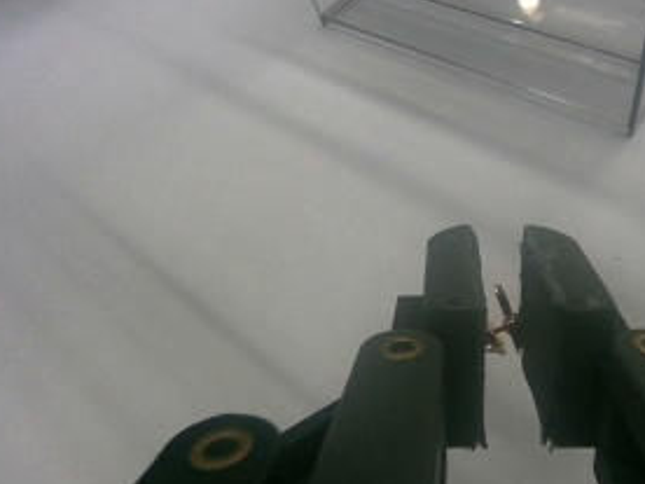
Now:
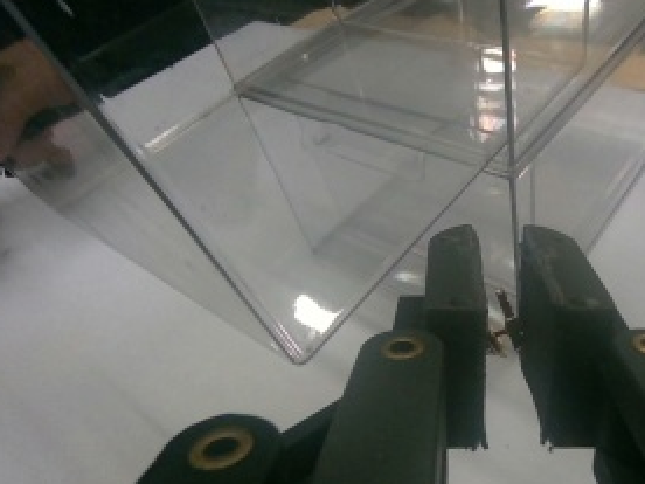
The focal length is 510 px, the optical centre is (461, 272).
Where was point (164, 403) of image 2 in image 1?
[128, 211]
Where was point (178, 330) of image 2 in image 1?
[147, 126]
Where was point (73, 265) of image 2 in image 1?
[16, 56]
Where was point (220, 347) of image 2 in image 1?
[202, 144]
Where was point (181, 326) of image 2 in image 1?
[150, 120]
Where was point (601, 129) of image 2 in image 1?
out of view
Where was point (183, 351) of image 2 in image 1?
[153, 150]
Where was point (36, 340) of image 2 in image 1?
out of view
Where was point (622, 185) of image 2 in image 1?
out of view
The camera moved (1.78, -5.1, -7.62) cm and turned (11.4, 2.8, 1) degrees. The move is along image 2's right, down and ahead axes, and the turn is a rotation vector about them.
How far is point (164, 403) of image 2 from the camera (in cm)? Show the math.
In image 1: (128, 211)
Lens distortion: small
Without the rotation = (128, 211) rotated by (-11.4, -2.8, -1) degrees = (92, 319)
Disparity in y = 319 − 403 = -84 px
Pixels from centre = 319 − 272 = 47 px
Depth = (focal length × move down − pixels from centre × move ahead) / disparity = (510 × (-5.1) − 47 × (-7.62)) / (-84) = (-2601 − (-358.14)) / (-84) = -2242.86 / (-84) = 26.7 cm
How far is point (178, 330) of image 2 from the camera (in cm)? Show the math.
In image 1: (147, 126)
Lens distortion: small
Without the rotation = (147, 126) rotated by (-11.4, -2.8, -1) degrees = (122, 234)
Disparity in y = 234 − 330 = -96 px
Pixels from centre = 234 − 272 = -38 px
Depth = (focal length × move down − pixels from centre × move ahead) / disparity = (510 × (-5.1) − (-38) × (-7.62)) / (-96) = (-2601 − 289.56) / (-96) = -2890.56 / (-96) = 30.1 cm
